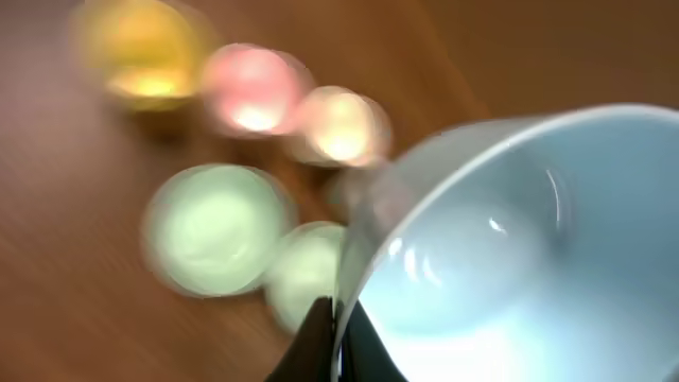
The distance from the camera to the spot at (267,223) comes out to thirty-seven centimetres.
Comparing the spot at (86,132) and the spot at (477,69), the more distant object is the spot at (477,69).
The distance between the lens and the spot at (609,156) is twelve centimetres.
